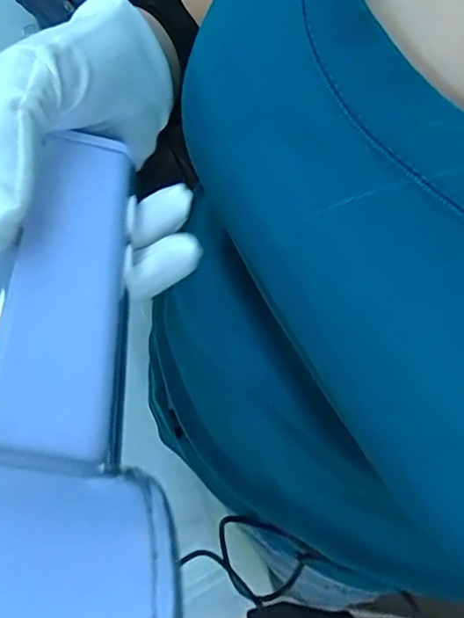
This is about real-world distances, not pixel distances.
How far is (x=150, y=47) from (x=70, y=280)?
0.348ft

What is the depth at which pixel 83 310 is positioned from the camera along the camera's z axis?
13.7 centimetres

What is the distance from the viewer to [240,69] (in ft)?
0.616

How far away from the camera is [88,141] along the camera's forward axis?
0.162 m

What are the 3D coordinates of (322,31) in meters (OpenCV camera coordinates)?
(0.025, -0.075, 0.137)

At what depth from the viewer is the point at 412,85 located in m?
0.127

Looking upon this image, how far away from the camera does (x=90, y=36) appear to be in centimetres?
15.0

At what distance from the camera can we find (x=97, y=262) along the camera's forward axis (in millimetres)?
146

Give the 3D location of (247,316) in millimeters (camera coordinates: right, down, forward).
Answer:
(5, 0, 241)

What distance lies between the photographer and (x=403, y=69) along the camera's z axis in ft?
0.415

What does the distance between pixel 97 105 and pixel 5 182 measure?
49 mm

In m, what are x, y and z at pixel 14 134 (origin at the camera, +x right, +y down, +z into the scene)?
(-0.055, -0.044, 0.124)

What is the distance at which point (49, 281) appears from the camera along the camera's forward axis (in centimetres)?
13.5

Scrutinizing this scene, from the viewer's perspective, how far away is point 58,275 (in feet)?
0.448
